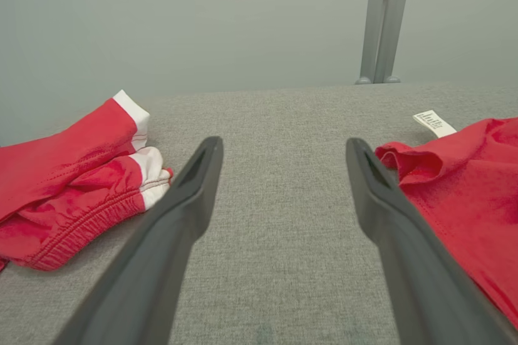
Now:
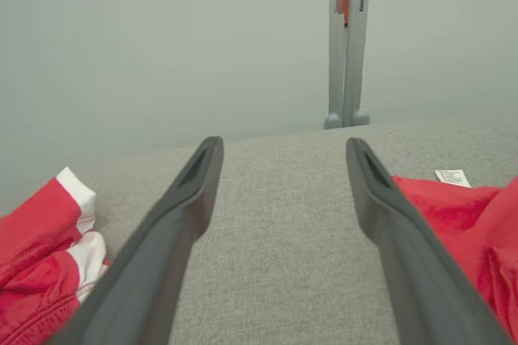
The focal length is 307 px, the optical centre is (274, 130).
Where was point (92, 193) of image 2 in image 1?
[147, 114]
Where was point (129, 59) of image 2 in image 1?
[167, 8]
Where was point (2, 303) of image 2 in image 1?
[70, 195]
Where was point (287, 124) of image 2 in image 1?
[316, 85]
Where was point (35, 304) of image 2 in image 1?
[103, 194]
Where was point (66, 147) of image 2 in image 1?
[103, 92]
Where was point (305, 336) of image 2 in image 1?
[344, 243]
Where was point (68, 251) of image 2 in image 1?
[130, 156]
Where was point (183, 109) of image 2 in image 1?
[216, 62]
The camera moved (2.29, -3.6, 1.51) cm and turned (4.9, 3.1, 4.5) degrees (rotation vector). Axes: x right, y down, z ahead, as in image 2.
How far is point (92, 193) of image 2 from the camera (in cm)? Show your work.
Same point in image 1: (147, 114)
Lens distortion: small
Without the rotation = (147, 114) rotated by (-4.9, -3.1, -4.5) degrees = (127, 151)
Parallax in y = 151 − 193 = -42 px
Pixels from centre = 151 − 130 = 21 px
Depth = (focal length × move down − pixels from centre × move ahead) ÷ parallax = (307 × (-3.6) − 21 × 1.51) ÷ (-42) = (-1105.2 − 31.71) ÷ (-42) = -1136.91 ÷ (-42) = 27.1 cm
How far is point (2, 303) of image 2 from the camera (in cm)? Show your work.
Same point in image 1: (70, 195)
Lens distortion: too large to triangulate
Depth ≈ 19.4 cm
